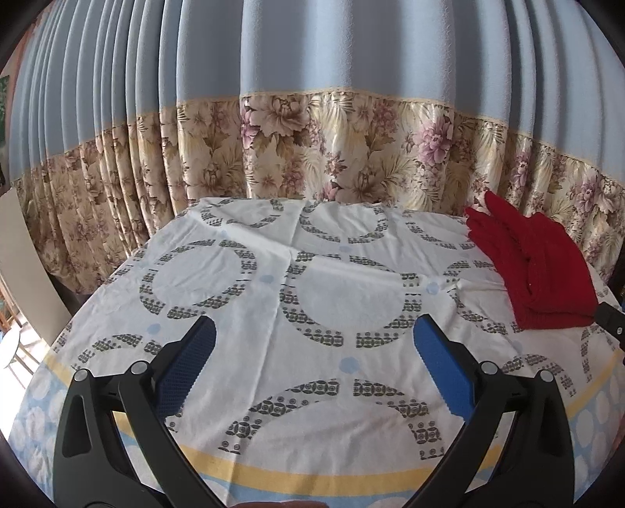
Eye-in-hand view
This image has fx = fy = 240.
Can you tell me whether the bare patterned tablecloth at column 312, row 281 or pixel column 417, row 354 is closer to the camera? pixel column 417, row 354
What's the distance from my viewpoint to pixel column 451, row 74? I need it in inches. 15.0
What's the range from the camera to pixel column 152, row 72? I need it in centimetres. 46.1
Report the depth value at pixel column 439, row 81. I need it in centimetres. 39.9
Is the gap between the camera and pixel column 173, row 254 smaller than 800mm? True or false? true
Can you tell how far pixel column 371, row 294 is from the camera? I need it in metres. 0.275
